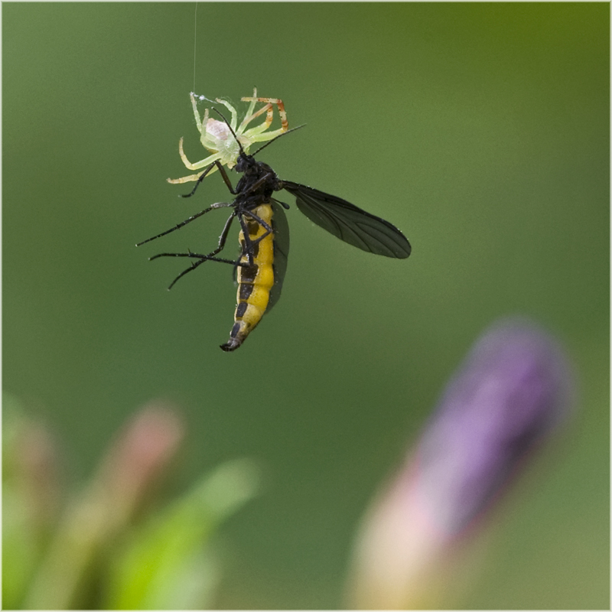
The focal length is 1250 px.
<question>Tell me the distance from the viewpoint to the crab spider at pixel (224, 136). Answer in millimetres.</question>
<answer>The camera is separated from the crab spider at pixel (224, 136) by 46 mm.</answer>
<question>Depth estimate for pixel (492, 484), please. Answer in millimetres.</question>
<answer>The camera is separated from pixel (492, 484) by 58 mm.</answer>
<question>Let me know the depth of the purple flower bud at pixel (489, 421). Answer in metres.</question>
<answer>The camera sees the purple flower bud at pixel (489, 421) at a depth of 0.06 m.</answer>
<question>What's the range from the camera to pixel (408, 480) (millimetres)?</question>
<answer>In this image, the depth of pixel (408, 480) is roughly 57 mm.</answer>
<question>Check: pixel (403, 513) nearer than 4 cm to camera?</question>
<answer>nope</answer>
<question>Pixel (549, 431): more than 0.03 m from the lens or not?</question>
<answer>yep</answer>
